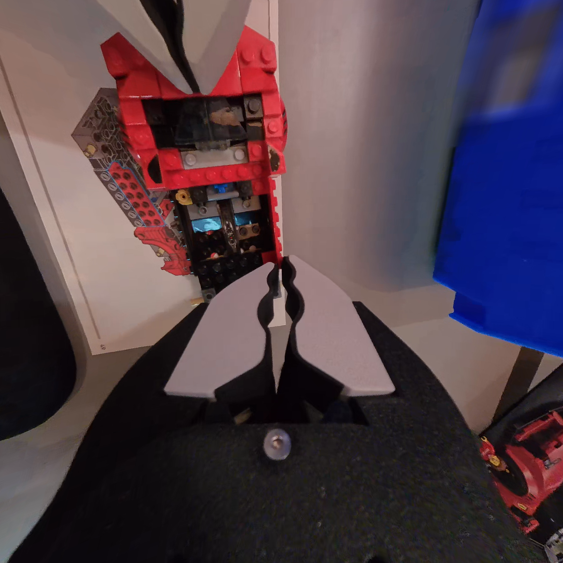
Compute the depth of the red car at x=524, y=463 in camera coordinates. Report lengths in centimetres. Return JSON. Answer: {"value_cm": 27.7}
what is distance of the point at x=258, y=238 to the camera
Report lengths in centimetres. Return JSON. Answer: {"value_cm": 14.8}
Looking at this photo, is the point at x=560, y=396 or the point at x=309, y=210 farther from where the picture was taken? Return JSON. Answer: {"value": "point at x=560, y=396"}
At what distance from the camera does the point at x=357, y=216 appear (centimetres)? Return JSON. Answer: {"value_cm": 16.8}
